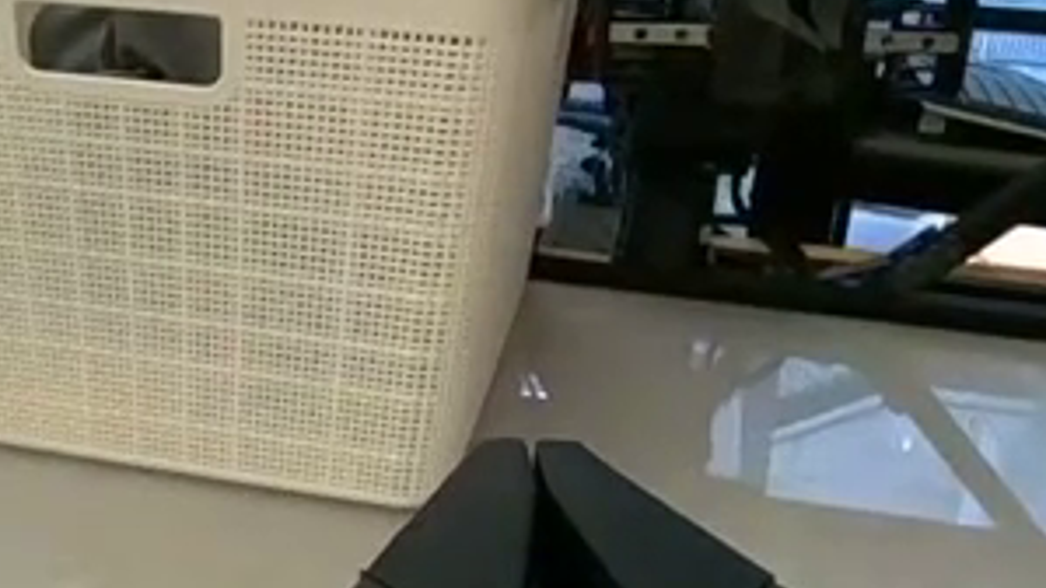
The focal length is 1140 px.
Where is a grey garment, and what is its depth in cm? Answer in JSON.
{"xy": [85, 40], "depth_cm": 42.8}
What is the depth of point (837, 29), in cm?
53.1
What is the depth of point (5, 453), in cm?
50.6
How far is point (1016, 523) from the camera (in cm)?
49.5
